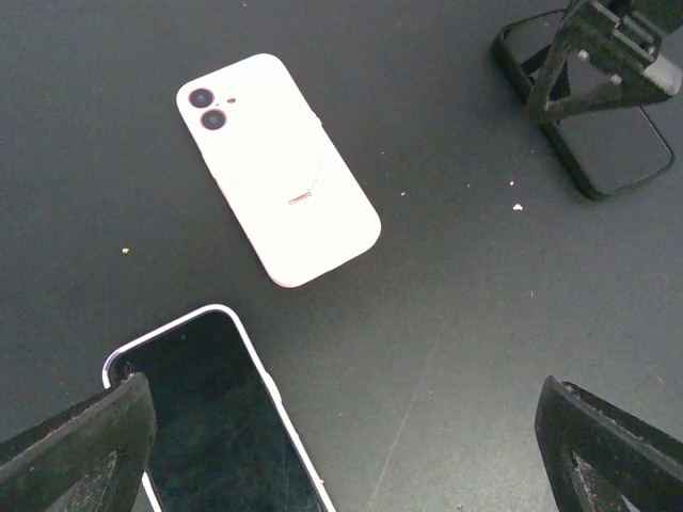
**Question:** What's the distance to the point at x=651, y=414 from the camera position? Use cm. Digits only.
**Answer:** 25.4

**Question:** So how far away from us is the point at x=321, y=256 in this picture? Use cm. Digits only.
**Answer:** 25.2

**Question:** Give me the depth of the rimmed phone at x=215, y=428. Use cm. Digits only.
**Answer:** 21.7

**Question:** What depth does the camera see the point at x=251, y=349 at? Use cm. Digits only.
**Answer:** 22.8

**Question:** How far back from the lens is the point at x=517, y=70? Use cm. Digits only.
**Answer:** 30.9

**Question:** What's the distance to the point at x=514, y=449 from the camera position? Use cm. Digits only.
**Answer:** 23.9

**Question:** I'd like the distance from the camera to the point at x=650, y=442. Use cm. Digits only.
**Answer:** 6.3

**Question:** What's the depth to the point at x=1, y=223? Use cm. Digits only.
**Answer:** 24.2

